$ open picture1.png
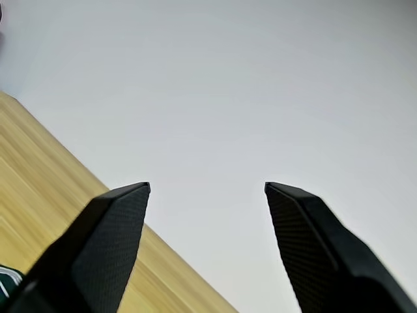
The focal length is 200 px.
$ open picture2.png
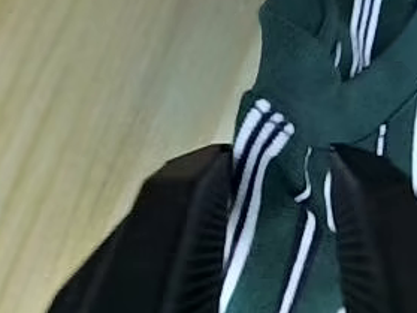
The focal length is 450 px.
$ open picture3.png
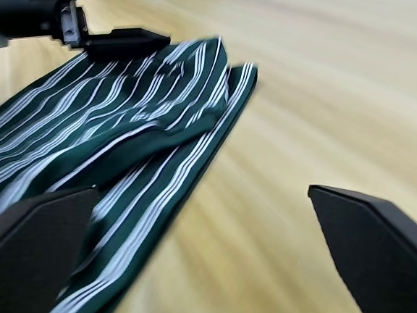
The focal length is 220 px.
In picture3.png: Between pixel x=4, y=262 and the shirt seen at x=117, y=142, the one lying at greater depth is the shirt seen at x=117, y=142.
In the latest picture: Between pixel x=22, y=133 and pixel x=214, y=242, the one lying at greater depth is pixel x=22, y=133.
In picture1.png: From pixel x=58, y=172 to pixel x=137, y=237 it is 27.3 in.
